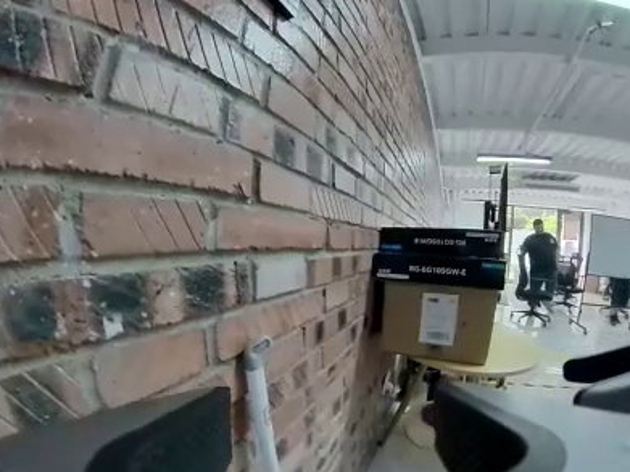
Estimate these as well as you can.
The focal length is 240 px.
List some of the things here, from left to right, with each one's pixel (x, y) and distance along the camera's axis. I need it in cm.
black box: [398, 240], 72.9 cm
black box: [427, 269], 63.6 cm
white paper sheet: [439, 313], 64.6 cm
brown cardboard box: [455, 324], 63.0 cm

